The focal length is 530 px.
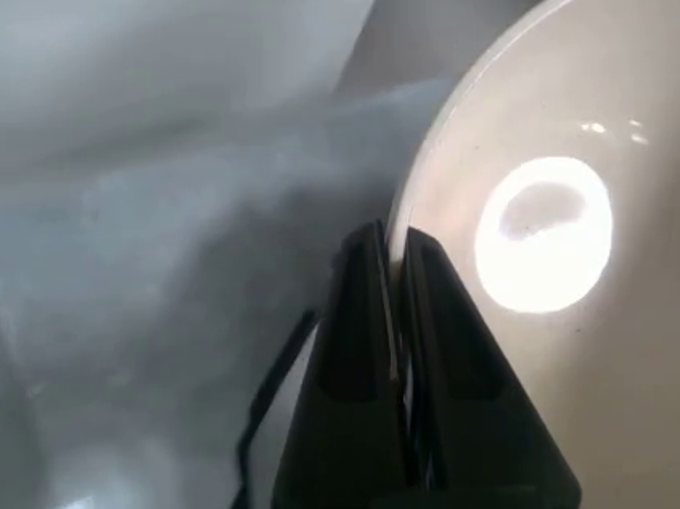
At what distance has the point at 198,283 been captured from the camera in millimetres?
675

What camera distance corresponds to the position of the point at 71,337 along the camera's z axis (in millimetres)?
646

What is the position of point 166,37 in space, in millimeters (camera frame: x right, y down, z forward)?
(-91, -114, 281)

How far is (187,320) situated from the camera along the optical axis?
673 mm

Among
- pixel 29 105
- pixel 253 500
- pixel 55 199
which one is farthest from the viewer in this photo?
pixel 55 199

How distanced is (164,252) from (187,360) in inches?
5.52

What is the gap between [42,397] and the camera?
2.104 feet

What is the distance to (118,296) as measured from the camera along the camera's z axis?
65.6 cm

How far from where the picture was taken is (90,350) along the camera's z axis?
0.65m

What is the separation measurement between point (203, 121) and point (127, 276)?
0.937 feet

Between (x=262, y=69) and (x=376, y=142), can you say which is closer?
(x=262, y=69)

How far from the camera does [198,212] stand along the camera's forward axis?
0.67 m

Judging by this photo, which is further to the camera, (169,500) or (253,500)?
(169,500)

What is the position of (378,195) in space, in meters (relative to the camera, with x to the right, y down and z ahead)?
(0.052, -0.081, 0.718)

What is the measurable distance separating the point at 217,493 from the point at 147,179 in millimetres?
420

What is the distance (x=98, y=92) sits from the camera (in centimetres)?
32.4

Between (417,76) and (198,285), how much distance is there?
14.46 inches

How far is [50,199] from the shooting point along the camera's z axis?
638 millimetres

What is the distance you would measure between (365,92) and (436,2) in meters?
0.13

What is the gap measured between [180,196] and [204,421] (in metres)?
0.29

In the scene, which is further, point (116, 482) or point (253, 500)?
point (116, 482)

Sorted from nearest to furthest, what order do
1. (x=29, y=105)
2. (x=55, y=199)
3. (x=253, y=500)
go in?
(x=29, y=105), (x=253, y=500), (x=55, y=199)

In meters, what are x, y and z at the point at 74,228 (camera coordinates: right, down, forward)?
(-0.322, -0.031, 0.644)
